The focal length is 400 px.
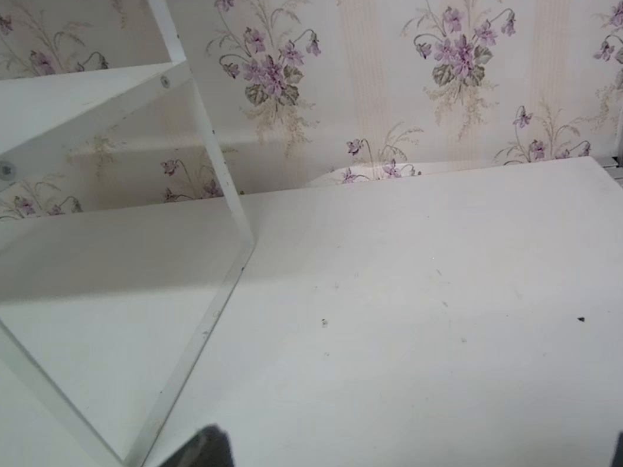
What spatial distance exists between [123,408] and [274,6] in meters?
0.38

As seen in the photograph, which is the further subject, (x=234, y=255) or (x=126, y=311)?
(x=234, y=255)

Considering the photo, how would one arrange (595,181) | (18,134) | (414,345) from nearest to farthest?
(18,134) → (414,345) → (595,181)

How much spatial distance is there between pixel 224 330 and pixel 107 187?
35.0cm

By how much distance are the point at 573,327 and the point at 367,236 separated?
200 mm

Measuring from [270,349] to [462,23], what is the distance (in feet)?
1.22

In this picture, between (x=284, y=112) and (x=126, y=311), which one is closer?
(x=126, y=311)

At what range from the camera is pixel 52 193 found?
2.027ft

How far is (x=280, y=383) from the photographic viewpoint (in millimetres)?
277

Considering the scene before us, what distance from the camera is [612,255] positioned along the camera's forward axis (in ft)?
0.91

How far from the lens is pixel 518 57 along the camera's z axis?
418mm

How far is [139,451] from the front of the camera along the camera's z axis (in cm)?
26.8

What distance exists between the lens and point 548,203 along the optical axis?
0.36 m

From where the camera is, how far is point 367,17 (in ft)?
1.42

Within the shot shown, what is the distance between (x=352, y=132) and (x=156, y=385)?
0.33m

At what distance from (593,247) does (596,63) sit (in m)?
0.25

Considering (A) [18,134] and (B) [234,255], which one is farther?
(B) [234,255]

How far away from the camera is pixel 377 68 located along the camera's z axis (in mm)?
457

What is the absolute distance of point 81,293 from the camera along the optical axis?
42.1 cm

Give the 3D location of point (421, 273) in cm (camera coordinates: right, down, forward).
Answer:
(9.5, 3.1, 32.5)

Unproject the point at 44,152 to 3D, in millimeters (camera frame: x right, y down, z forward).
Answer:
(-115, -35, 216)

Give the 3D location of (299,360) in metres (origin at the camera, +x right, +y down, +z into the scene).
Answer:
(-0.005, 0.081, 0.287)

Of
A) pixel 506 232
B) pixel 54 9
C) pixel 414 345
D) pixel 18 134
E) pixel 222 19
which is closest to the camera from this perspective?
pixel 18 134
